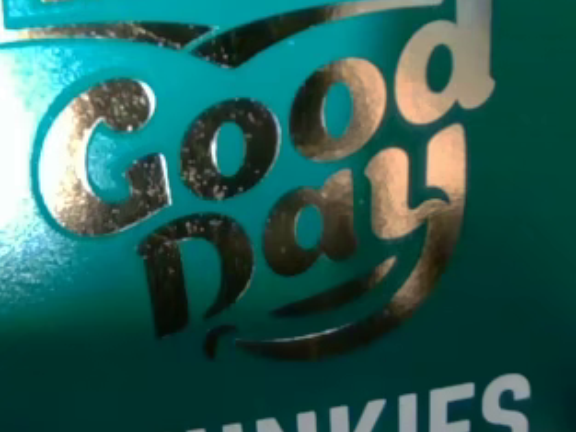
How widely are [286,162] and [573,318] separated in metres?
0.04

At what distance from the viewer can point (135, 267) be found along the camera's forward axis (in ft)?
0.20

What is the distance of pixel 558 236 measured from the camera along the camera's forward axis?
6.8 cm

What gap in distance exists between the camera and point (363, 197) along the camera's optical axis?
0.06 m

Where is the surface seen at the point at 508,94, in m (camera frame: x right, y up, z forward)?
(0.023, 0.013, 0.063)

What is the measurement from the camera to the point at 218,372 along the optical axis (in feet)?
0.21

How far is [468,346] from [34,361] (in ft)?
0.16

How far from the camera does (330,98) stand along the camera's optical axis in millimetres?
60

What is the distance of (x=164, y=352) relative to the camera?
64mm

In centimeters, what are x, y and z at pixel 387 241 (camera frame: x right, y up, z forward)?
(1.1, -0.3, 6.5)

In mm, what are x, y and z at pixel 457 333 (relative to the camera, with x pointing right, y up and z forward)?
(19, -13, 69)

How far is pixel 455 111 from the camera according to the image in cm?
6.2

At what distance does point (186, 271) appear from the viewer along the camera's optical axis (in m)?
0.06

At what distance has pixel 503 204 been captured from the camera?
2.58 inches

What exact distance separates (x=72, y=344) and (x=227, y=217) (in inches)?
0.83

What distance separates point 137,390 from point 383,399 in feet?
0.09

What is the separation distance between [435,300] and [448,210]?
1.0cm

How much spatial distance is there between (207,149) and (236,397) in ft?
0.09
